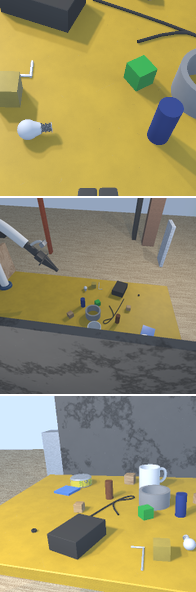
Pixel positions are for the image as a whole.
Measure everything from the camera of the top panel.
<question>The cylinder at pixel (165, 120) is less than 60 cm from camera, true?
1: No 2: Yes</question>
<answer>2</answer>
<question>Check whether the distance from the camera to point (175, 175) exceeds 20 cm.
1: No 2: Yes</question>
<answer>2</answer>
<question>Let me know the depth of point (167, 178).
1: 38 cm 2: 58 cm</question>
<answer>1</answer>
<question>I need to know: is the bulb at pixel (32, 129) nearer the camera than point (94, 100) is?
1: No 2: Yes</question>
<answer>2</answer>
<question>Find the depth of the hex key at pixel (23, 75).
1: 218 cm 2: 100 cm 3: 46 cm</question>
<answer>3</answer>
